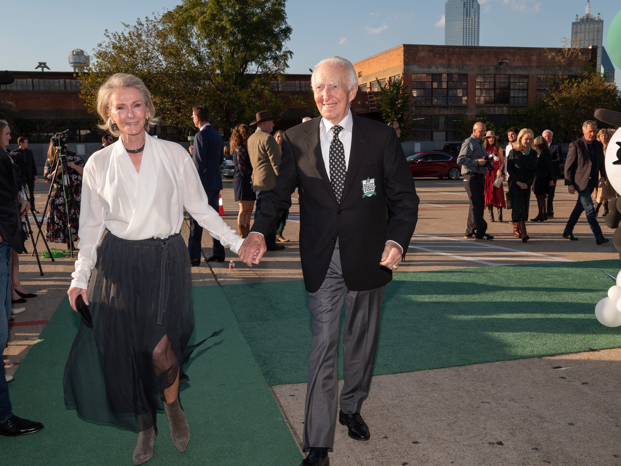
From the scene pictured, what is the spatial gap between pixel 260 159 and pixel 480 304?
13.6 ft

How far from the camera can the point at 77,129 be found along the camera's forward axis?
5303 cm

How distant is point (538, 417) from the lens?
3.73 meters

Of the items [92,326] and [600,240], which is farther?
[600,240]

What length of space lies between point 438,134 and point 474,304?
48.2 meters

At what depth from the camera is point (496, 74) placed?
53.6 meters

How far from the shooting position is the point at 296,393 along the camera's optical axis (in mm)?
4215

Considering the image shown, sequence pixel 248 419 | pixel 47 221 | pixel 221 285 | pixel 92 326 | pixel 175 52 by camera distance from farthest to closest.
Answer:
pixel 175 52 > pixel 47 221 > pixel 221 285 > pixel 248 419 > pixel 92 326

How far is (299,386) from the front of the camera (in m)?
4.35

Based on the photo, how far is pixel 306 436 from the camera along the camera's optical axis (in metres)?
3.18

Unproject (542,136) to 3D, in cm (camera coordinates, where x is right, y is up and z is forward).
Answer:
(494, 207, 1290)

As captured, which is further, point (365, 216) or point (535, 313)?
point (535, 313)

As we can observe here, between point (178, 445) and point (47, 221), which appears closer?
point (178, 445)

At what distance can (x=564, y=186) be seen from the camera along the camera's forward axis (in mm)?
24673

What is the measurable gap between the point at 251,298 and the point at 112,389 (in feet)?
12.6

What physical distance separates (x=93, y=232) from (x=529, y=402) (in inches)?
115

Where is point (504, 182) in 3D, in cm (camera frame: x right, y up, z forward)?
(478, 123, 1486)

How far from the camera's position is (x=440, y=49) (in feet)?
172

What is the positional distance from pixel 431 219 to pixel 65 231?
8.22 meters

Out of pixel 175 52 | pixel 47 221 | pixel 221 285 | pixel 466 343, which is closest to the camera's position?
pixel 466 343

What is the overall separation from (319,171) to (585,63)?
54.9m

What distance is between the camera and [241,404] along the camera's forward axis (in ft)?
13.2

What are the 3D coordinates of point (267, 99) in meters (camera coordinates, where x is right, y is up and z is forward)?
(-3.03, 9.41, 42.36)
